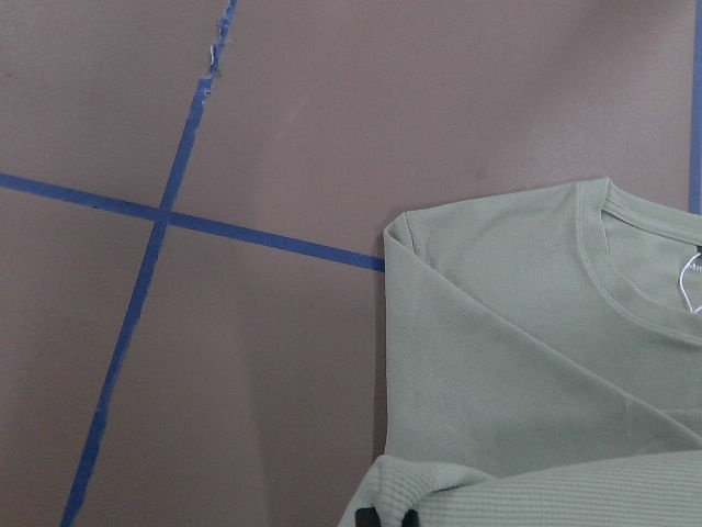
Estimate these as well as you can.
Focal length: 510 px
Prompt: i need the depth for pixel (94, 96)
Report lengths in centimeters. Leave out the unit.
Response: 38.5

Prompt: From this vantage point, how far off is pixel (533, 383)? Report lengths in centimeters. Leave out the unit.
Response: 36.2

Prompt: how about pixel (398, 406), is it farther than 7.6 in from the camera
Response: yes

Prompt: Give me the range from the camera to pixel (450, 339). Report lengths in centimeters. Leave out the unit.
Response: 36.5

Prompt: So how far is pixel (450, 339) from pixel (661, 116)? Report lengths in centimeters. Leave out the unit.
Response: 26.2

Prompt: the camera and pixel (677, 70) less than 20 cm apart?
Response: no

